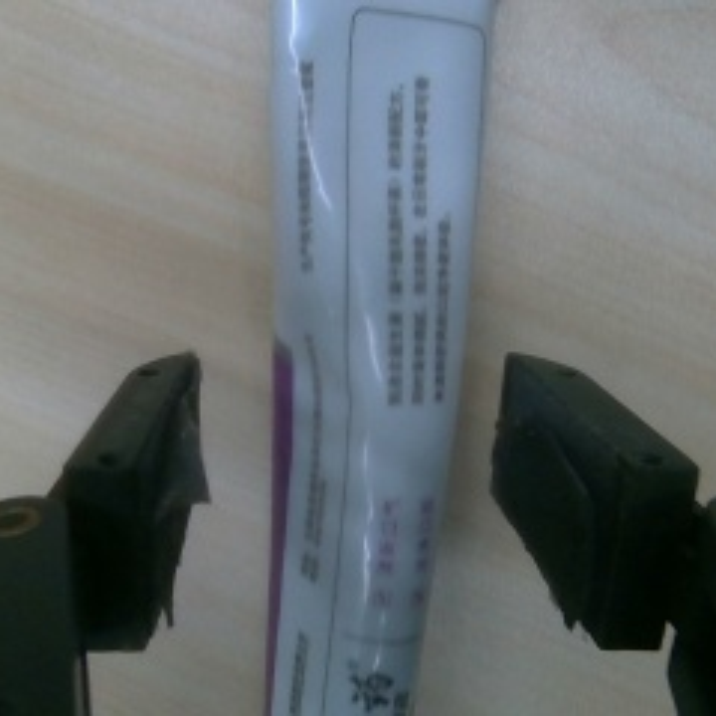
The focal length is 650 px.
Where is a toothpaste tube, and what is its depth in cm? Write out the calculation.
Position in the image: (383, 61)
Edges: (275, 354), (460, 360)
Apparent size = sqrt((460 - 275)^2 + (360 - 354)^2) = 185 px
Actual size: about 3.1 cm
Depth = focal length * actual size / apparent size = 650 * 3.1 / 185 = 10.9 cm
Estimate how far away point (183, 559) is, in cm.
15.1
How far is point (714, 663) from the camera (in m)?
0.062
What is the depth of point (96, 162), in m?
0.136
